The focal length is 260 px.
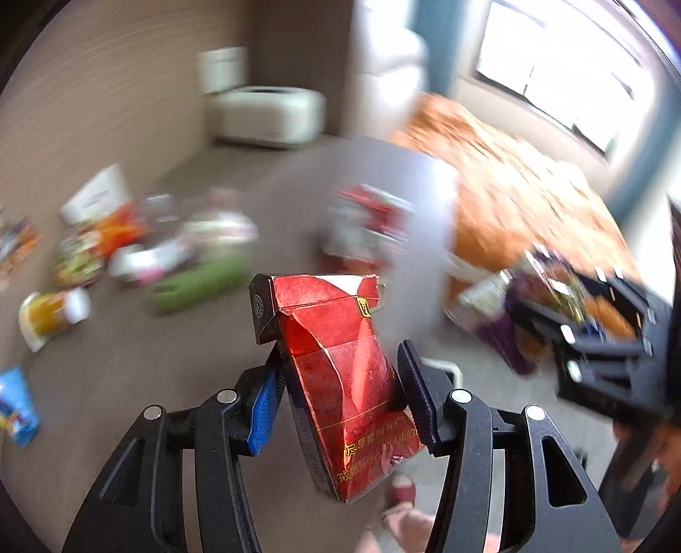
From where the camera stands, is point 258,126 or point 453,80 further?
point 453,80

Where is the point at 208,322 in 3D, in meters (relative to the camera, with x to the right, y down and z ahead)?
(-0.114, 0.032, 0.205)

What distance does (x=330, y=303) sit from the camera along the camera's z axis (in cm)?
10.3

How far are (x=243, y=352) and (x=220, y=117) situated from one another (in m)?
0.405

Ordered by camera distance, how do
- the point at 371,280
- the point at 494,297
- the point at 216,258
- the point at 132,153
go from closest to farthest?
the point at 371,280 < the point at 494,297 < the point at 216,258 < the point at 132,153

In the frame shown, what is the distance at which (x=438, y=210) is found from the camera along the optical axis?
33.0 centimetres

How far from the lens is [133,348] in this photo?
0.585 ft

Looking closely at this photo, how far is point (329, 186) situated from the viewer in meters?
0.332

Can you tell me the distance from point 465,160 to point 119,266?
1.303 metres

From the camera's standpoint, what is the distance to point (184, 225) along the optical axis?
265 millimetres

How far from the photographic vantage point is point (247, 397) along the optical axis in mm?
77

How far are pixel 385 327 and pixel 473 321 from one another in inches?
3.37

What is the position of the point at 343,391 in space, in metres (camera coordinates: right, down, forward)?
(0.001, 0.038, 0.089)

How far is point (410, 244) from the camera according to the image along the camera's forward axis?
28.3cm

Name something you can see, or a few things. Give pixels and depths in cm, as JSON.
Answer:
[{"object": "red pack", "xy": [341, 374], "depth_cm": 9.2}]

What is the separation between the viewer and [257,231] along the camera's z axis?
27.2 cm

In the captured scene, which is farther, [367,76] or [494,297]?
[367,76]

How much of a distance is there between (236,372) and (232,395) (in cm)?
12.2
